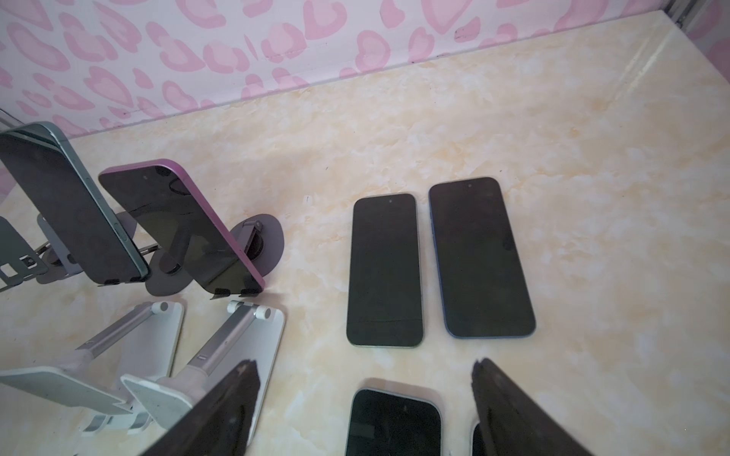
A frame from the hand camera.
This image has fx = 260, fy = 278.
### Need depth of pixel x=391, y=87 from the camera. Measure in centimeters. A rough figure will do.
I'd estimate 38 cm.

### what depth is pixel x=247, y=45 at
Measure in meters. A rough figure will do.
Approximately 0.41 m.

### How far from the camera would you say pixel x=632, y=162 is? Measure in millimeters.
The depth is 251 mm.

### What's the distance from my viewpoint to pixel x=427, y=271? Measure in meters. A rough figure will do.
That's 0.25 m.

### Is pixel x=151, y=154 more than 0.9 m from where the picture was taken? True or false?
False

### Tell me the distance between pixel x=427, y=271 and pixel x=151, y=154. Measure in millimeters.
The distance is about 503 mm.

